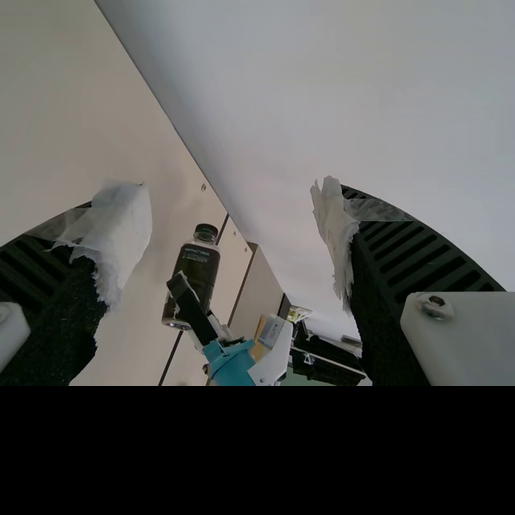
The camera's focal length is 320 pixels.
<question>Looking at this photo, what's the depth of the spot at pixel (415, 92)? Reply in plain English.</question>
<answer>About 14.4 inches.</answer>
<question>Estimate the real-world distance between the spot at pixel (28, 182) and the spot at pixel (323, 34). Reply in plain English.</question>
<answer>I get 13.2 inches.</answer>
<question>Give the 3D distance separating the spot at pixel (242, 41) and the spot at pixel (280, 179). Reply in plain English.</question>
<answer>They're about 12.5 inches apart.</answer>
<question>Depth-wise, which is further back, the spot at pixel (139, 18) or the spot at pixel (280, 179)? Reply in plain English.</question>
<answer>The spot at pixel (280, 179) is further away.</answer>
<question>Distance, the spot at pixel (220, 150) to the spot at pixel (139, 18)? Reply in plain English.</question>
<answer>Best guess: 10.7 inches.</answer>
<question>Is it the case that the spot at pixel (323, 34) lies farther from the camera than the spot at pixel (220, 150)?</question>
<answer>no</answer>
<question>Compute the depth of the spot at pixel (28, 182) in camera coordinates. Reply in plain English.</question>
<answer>Somewhere near 11.6 inches.</answer>
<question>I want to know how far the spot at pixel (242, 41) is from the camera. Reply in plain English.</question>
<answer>That's 14.8 inches.</answer>
